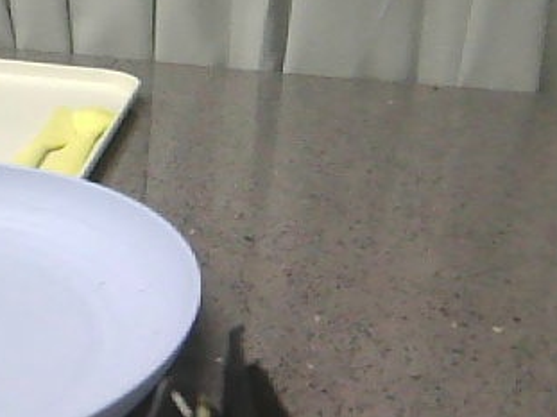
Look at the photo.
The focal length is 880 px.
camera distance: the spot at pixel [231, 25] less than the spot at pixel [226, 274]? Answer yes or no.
no

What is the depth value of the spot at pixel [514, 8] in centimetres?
72.1

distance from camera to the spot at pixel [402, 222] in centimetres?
46.5

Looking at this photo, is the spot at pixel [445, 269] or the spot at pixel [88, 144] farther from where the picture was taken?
spot at pixel [88, 144]

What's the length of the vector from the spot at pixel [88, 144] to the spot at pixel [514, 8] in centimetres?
38.2

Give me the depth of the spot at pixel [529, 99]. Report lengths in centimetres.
73.9

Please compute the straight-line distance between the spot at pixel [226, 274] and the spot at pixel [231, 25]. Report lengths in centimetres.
40.9

